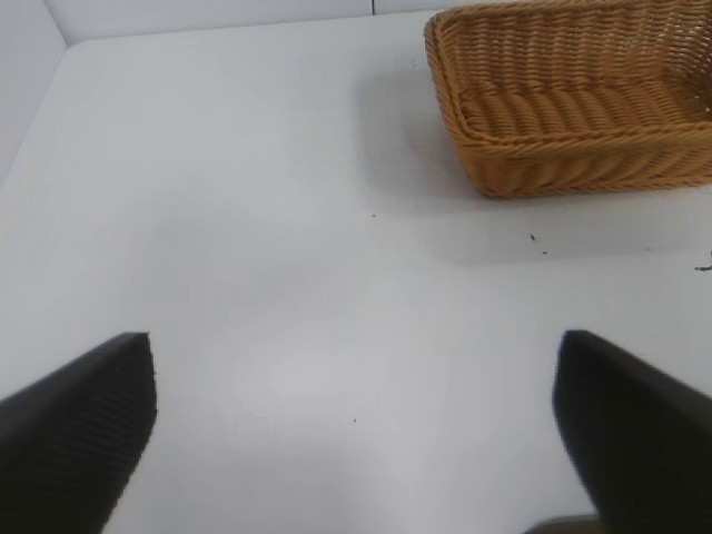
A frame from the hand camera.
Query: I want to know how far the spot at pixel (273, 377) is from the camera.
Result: 36.0 centimetres
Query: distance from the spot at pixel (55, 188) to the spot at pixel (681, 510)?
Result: 49.1 centimetres
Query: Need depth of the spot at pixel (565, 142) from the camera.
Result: 36.2 centimetres
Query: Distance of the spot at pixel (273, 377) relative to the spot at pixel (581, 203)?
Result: 26.3 centimetres
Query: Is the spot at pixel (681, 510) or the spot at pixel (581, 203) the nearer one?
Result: the spot at pixel (681, 510)
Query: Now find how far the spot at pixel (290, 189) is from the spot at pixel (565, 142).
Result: 20.9 centimetres
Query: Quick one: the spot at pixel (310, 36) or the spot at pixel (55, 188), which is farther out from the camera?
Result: the spot at pixel (310, 36)
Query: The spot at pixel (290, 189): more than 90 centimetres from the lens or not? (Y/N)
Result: N
